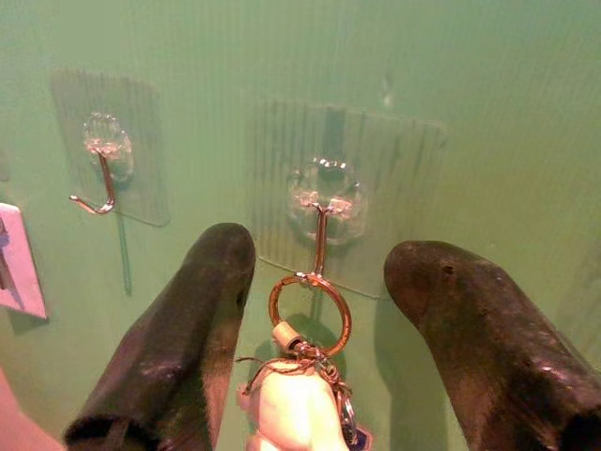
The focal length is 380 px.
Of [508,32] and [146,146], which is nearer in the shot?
[508,32]

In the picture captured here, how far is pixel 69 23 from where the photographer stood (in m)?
0.131

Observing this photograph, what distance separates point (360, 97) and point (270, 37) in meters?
0.030

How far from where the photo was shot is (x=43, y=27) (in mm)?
136

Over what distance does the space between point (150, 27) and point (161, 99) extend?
22 mm

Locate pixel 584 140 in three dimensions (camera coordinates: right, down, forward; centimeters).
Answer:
(6.4, -1.8, 8.4)

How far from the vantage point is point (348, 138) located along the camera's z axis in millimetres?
107

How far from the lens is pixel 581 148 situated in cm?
8.5

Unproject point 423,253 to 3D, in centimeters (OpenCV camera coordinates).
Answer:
(3.1, 0.8, 9.4)

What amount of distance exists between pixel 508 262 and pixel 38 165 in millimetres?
195

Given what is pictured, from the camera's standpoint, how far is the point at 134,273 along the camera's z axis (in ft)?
0.584

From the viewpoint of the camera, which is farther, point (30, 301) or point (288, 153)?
point (30, 301)

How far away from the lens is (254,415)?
0.399 feet

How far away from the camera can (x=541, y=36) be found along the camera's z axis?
7.9cm

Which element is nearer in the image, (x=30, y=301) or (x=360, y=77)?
(x=360, y=77)

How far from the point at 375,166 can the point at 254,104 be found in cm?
4.1

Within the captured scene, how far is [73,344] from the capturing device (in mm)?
240
